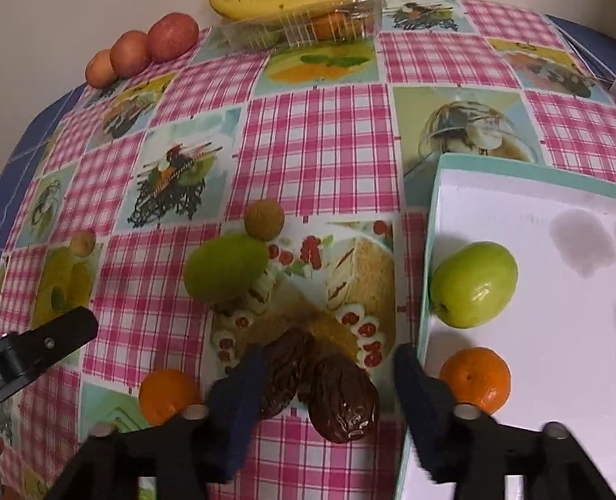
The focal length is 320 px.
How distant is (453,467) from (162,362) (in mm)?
184

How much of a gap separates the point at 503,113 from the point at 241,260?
21.9cm

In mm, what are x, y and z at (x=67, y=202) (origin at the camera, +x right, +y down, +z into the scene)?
(-281, -60, 291)

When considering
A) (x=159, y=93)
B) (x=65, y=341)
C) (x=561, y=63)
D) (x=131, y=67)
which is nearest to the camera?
(x=65, y=341)

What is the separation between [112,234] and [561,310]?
339 millimetres

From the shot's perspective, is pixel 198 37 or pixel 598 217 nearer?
pixel 598 217

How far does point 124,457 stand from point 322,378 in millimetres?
96

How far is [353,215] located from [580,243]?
0.506ft

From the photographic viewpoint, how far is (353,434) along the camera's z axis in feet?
0.403

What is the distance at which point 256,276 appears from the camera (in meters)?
0.180

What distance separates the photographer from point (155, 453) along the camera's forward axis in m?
0.062

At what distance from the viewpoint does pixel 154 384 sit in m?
0.149

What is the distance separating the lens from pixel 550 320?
0.453ft

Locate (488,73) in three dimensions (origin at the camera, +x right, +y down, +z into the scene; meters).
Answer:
(0.155, -0.159, 0.216)

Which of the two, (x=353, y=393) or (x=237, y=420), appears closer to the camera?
(x=237, y=420)

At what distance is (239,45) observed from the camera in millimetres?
296

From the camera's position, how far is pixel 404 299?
168 millimetres

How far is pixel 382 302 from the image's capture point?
0.557 feet

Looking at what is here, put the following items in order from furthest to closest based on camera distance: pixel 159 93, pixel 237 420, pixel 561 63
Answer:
pixel 159 93 > pixel 561 63 > pixel 237 420

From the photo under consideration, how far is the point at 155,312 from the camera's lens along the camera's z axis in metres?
0.201

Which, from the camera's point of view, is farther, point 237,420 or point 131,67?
point 131,67

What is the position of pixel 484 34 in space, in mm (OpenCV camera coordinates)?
(193, -251, 258)

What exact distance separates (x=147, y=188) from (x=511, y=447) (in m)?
0.297
